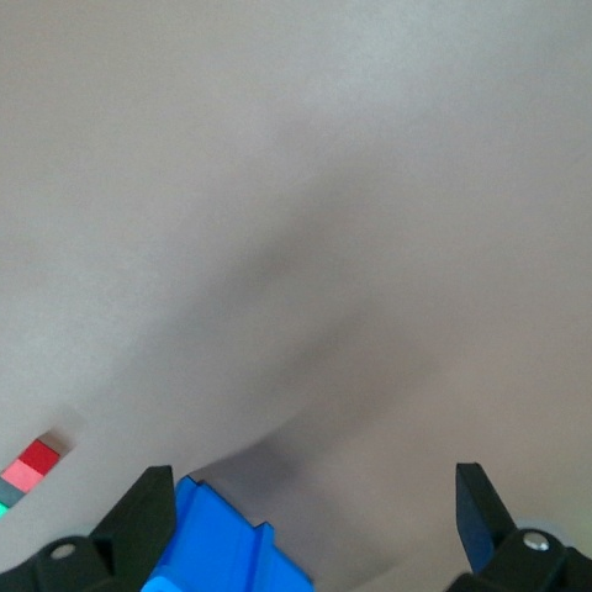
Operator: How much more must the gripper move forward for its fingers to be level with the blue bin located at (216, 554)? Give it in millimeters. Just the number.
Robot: 333
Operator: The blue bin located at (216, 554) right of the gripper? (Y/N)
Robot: N.
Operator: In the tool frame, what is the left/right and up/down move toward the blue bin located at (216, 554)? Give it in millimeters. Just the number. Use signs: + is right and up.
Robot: -130, -264
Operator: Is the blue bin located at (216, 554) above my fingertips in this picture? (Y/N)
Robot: N.
